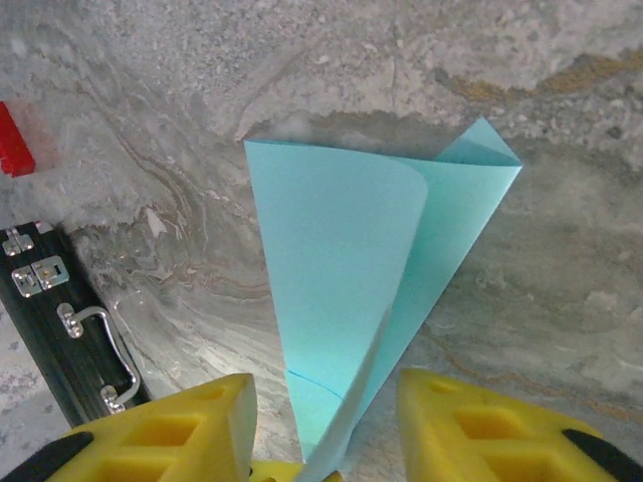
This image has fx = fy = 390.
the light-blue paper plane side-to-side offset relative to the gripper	Right 12 millimetres
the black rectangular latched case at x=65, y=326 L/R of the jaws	Left
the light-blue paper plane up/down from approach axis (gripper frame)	Up 25 millimetres
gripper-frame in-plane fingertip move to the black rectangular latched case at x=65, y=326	Left 252 millimetres, then down 166 millimetres
